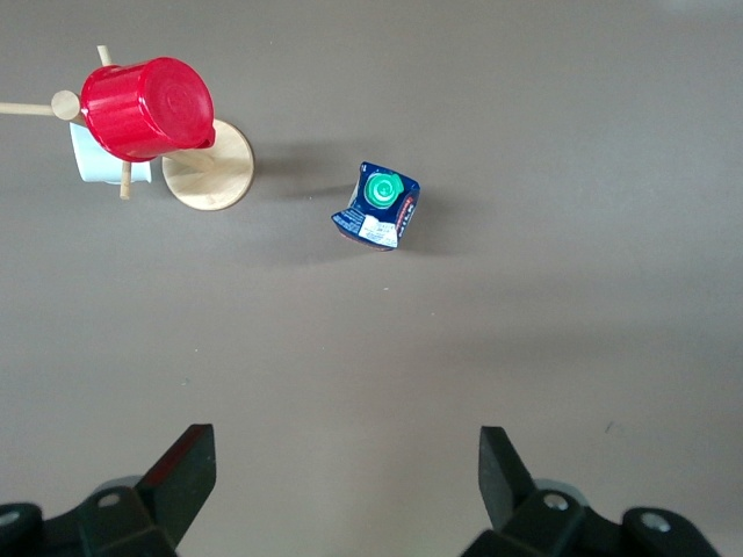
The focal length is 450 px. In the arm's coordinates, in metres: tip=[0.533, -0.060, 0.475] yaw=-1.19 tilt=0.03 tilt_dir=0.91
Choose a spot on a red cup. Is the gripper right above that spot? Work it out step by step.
Red cup: at (146, 107)
Spot straight below the gripper: (374, 307)
Gap right in the image ≈ -0.160 m
Gap up in the image ≈ 0.187 m
Image right, in the arm's axes = (cos(yaw), sin(yaw)) = (cos(-1.19), sin(-1.19)) = (0.372, -0.928)
Image up, in the arm's axes = (-sin(yaw), cos(yaw)) = (0.928, 0.372)
Move = gap right × image right + gap up × image up = -0.160 × (0.372, -0.928) + 0.187 × (0.928, 0.372) = (0.114, 0.218) m
New position = tip + move = (0.533, -0.060) + (0.114, 0.218) = (0.647, 0.158) m
Distance to move = √(0.114² + 0.218²) = 0.246 m
Lined up (within 0.02 m)? 0.246 ≥ 0.02, so no
